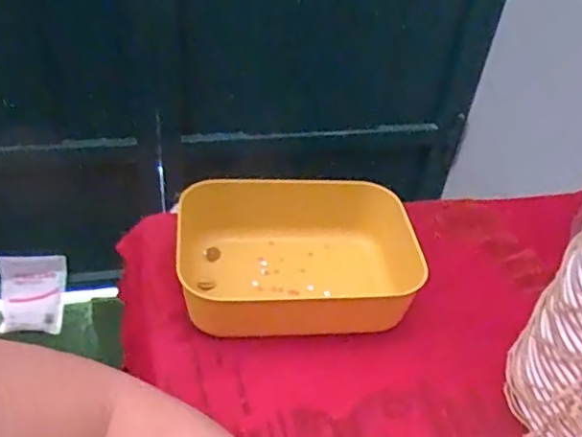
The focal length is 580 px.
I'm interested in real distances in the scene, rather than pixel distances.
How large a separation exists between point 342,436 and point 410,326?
120mm

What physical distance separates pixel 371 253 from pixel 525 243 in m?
0.159

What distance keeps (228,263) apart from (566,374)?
287 millimetres

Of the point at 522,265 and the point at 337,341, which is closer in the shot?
the point at 337,341

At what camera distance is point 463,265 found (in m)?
0.543

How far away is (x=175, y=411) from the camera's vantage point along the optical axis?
0.334 meters

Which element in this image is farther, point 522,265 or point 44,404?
point 522,265

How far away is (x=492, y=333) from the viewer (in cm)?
49.0

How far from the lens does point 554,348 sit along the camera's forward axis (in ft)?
1.263

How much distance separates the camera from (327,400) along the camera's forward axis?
0.412 metres

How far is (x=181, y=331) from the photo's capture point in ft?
1.500

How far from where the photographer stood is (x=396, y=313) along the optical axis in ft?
1.484

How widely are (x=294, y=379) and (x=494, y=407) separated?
0.151 m

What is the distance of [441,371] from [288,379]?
0.123 metres

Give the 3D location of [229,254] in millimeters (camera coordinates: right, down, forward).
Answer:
(-56, 33, 531)

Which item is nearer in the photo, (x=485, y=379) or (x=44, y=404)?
(x=44, y=404)

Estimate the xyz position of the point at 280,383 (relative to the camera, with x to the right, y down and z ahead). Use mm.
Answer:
(-8, 120, 417)

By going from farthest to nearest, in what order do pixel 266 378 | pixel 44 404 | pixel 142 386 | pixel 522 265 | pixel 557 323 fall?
pixel 522 265 > pixel 266 378 > pixel 557 323 > pixel 142 386 > pixel 44 404

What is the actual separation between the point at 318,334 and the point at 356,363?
0.127 feet

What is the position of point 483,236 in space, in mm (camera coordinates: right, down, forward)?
(191, 18, 576)

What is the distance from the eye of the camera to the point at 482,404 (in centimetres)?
42.8

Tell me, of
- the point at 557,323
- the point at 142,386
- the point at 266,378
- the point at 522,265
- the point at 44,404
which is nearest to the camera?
the point at 44,404

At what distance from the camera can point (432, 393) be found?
0.430 meters
